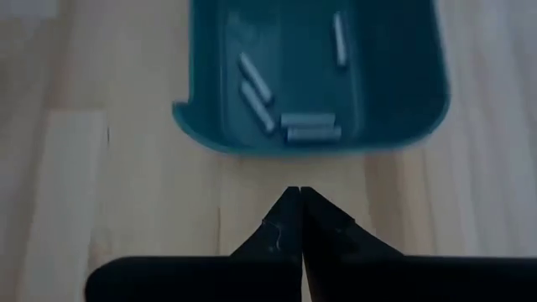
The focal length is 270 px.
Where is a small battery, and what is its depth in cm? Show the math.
Pixel: (247, 89)
Opposite edges: (242, 82), (272, 131)
Span in pixels = √((272 - 242)² + (131 - 82)²) = 57 px
True span ≈ 4.6 cm
Distance = focal length · true span / span in pixels = 270 · 4.6 / 57 = 21.8 cm
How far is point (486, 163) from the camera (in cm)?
21.7
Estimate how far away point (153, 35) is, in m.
0.22
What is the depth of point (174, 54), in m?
0.22
